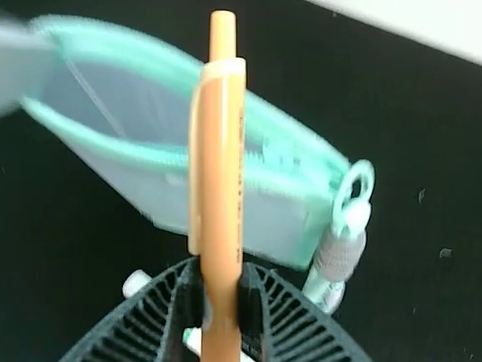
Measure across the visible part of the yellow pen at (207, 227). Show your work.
Physical size: about 1.6 cm
Edge pixels: (189, 227), (242, 228)
Apparent size = sqrt((242 - 189)^2 + (228 - 227)^2) = 53 px
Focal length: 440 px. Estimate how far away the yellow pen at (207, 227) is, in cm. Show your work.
Depth = focal length * physical size / apparent size = 440 * 1.6 / 53 = 13.3 cm
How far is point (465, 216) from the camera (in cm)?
36.8
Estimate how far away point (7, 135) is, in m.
0.429
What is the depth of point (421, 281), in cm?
34.4
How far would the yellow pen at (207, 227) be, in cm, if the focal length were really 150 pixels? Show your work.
Depth = focal length * physical size / apparent size = 150 * 1.6 / 53 = 4.5 cm
